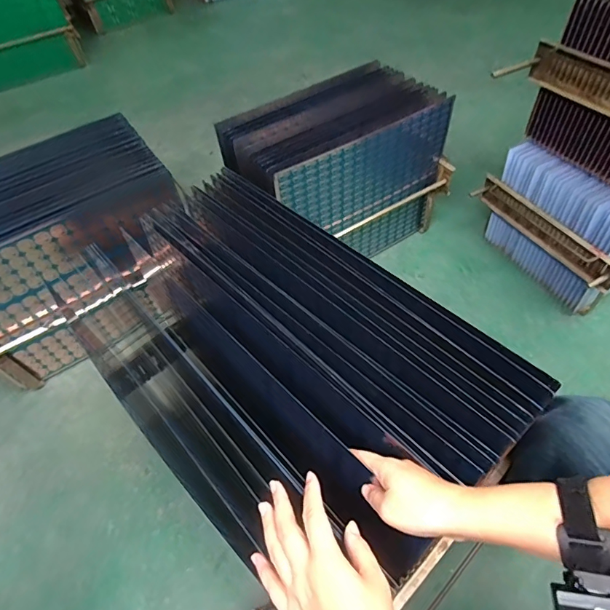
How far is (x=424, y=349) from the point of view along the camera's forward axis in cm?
49.7

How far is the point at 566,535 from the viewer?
30.9 centimetres

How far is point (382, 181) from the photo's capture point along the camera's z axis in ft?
3.498

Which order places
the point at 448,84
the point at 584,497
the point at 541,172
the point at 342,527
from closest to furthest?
the point at 584,497 < the point at 342,527 < the point at 541,172 < the point at 448,84

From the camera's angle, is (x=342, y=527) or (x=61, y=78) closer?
(x=342, y=527)

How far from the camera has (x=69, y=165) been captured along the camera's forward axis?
100.1cm

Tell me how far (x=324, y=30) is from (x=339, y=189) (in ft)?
5.109

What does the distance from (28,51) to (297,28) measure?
130.6 cm

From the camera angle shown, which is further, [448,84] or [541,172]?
[448,84]

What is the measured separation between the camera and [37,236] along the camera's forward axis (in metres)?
0.868

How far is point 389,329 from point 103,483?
2.584 ft

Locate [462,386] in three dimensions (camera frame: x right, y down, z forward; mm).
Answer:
(171, 89, 466)

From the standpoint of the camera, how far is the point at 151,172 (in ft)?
3.060

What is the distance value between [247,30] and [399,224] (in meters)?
1.687

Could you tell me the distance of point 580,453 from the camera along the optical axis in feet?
1.558

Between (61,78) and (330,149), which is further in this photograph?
(61,78)

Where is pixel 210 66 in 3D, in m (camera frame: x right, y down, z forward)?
(-0.457, -1.157, 2.088)

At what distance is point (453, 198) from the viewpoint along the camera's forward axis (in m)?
1.405

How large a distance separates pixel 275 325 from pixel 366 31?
1.914 m

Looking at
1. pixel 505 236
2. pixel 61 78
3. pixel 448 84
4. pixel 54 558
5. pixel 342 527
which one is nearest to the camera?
pixel 342 527

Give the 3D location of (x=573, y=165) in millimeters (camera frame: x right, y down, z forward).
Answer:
(621, -322, 993)

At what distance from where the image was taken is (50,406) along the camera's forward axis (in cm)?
109.9

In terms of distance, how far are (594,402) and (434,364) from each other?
0.628ft
